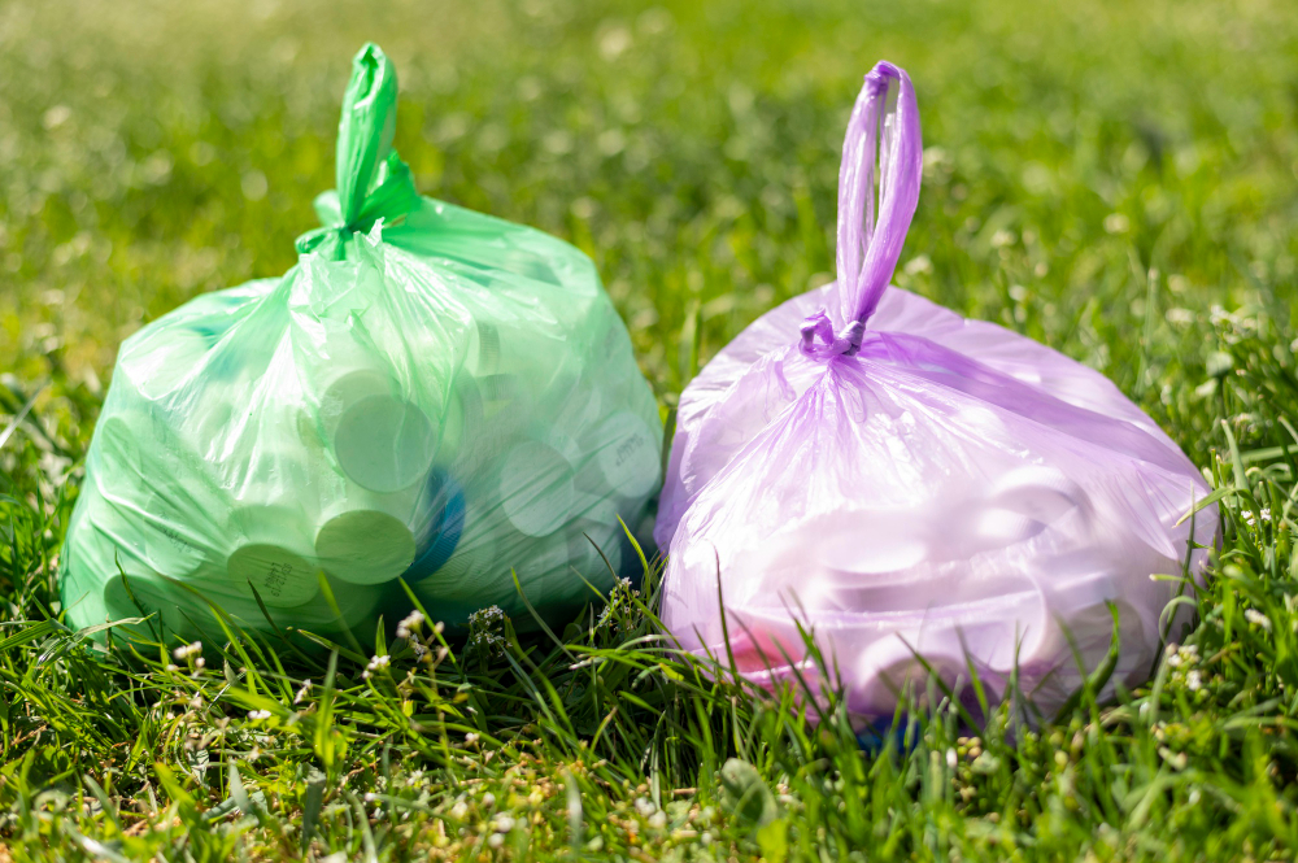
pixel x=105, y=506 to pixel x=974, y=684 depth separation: 10cm
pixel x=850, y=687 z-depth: 64cm
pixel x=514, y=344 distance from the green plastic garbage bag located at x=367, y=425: 8cm
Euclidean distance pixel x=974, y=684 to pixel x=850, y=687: 5cm
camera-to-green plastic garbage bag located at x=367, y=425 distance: 68cm
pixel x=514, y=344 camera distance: 72cm
